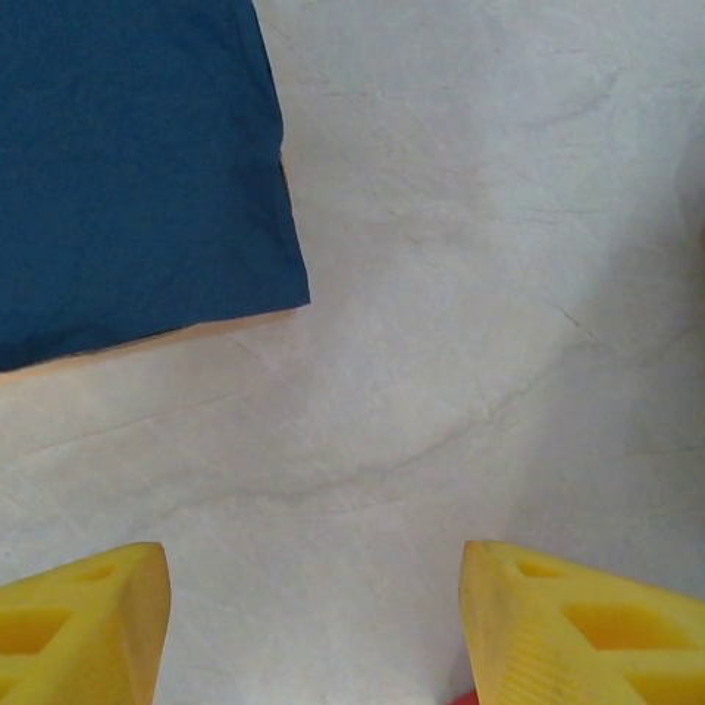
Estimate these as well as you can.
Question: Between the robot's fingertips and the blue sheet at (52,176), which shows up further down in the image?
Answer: The robot's fingertips

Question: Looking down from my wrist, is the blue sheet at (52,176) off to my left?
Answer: Yes

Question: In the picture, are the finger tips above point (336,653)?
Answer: Yes

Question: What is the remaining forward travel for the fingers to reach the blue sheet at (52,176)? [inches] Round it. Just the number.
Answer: 7

